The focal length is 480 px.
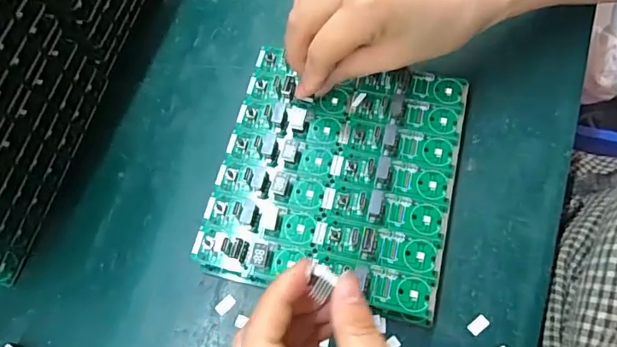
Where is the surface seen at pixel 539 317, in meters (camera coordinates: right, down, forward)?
(0.129, 0.081, 0.271)

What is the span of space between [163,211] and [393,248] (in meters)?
0.144

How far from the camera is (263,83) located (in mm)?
315

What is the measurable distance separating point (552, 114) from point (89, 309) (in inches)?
12.33

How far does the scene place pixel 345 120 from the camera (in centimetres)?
30.4

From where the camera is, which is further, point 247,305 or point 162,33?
point 162,33

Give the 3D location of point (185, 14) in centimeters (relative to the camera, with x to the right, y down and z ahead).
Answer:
(-9.1, -11.9, 36.0)

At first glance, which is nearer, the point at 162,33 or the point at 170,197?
the point at 170,197

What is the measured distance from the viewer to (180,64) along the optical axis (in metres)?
0.342

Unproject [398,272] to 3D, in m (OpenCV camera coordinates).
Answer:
(0.050, 0.055, 0.268)

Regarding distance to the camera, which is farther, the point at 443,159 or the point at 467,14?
the point at 443,159

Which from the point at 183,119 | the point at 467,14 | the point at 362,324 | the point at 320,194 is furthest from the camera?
the point at 183,119

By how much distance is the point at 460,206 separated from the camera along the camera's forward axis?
29.5 centimetres

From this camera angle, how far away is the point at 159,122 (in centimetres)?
32.8

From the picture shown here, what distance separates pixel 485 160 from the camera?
303 mm

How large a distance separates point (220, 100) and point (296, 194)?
0.093 m

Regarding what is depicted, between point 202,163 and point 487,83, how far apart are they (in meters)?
0.196

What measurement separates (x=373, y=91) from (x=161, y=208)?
15.4cm

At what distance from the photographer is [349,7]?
0.806 ft

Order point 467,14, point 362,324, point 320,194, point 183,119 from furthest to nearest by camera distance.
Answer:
1. point 183,119
2. point 320,194
3. point 467,14
4. point 362,324

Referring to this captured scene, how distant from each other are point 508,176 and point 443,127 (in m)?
0.050

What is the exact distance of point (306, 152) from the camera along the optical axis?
29.8 centimetres

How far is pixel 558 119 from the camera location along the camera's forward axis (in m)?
0.314
